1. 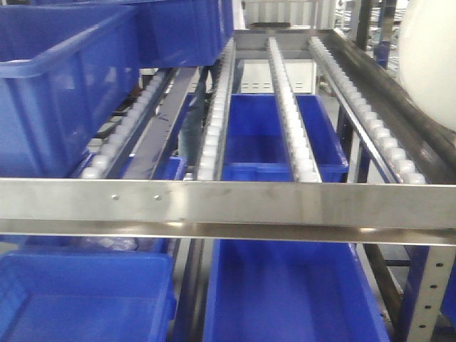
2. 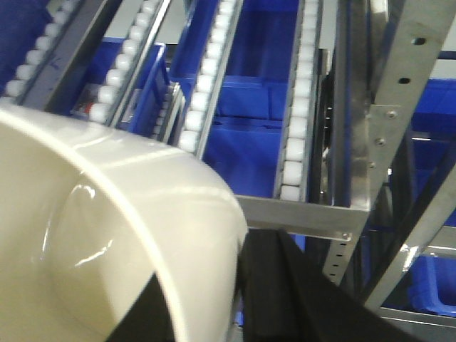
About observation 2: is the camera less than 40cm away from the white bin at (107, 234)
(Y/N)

Y

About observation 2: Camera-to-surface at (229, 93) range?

around 87.3cm

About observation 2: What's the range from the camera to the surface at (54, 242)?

around 16.1cm

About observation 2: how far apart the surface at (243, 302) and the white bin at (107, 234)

around 9.0cm

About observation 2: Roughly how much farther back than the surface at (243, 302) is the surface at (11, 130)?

around 3.5cm

